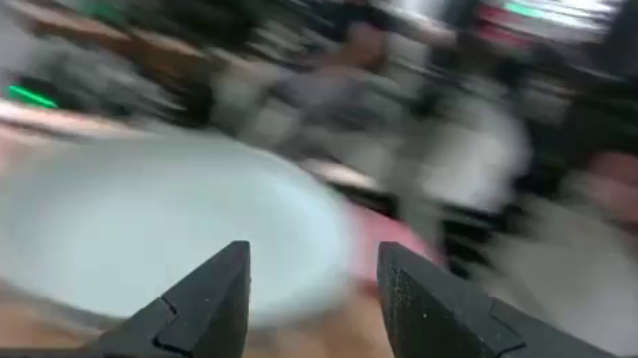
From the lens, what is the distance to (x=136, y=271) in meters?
0.216

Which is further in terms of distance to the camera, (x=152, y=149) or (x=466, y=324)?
(x=152, y=149)

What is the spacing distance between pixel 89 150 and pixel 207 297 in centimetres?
23.7

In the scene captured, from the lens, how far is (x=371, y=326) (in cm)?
25.2

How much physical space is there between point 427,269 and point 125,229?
0.205m

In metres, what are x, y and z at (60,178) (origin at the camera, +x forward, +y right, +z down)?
(0.246, -0.149, 0.000)

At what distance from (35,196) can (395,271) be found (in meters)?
0.211

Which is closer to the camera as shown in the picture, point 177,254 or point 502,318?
point 502,318

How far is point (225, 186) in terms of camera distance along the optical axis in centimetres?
31.0

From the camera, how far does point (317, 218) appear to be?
10.91 inches

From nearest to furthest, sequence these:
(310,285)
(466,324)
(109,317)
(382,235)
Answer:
(466,324) → (109,317) → (310,285) → (382,235)

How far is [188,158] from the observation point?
0.316 meters

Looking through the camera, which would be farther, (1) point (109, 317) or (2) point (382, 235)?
(2) point (382, 235)

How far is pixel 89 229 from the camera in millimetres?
235

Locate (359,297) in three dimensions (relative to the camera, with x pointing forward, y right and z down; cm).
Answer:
(27.2, 2.3, 7.1)

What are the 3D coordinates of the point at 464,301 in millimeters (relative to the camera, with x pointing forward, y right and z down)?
(75, 23, 20)

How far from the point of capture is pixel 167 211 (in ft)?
0.912

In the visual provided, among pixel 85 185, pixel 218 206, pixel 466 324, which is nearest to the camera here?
pixel 466 324

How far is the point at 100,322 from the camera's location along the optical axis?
15.7cm

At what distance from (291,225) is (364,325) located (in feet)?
0.240

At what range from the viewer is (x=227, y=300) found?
7.3cm

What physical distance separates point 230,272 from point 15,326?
0.153 metres

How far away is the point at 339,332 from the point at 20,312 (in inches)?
6.08
